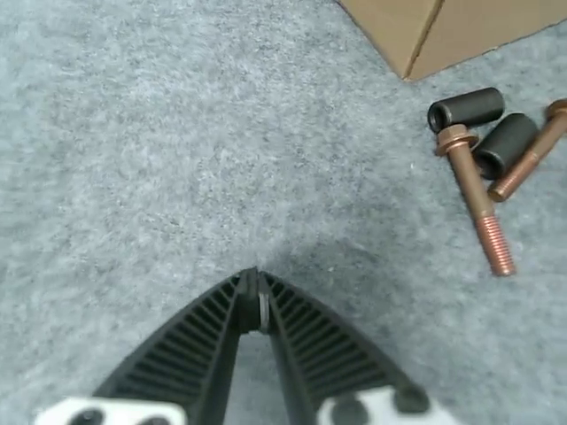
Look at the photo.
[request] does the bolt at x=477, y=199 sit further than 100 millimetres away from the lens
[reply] yes
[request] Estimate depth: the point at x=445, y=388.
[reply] about 16.3 centimetres
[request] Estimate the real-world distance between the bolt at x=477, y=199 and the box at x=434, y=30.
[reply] about 8.5 centimetres
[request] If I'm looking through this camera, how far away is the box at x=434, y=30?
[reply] about 19.6 centimetres
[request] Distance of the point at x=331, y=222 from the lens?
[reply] about 18.9 centimetres
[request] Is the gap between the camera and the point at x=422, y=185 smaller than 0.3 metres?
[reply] yes
